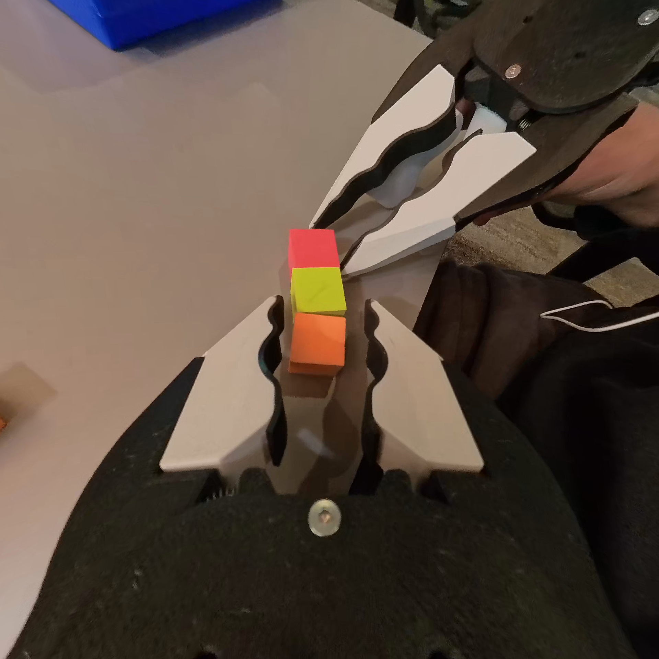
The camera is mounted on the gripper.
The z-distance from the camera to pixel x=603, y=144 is 0.14 metres.
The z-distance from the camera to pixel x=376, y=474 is 0.14 metres.
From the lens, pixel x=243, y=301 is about 0.16 metres away.
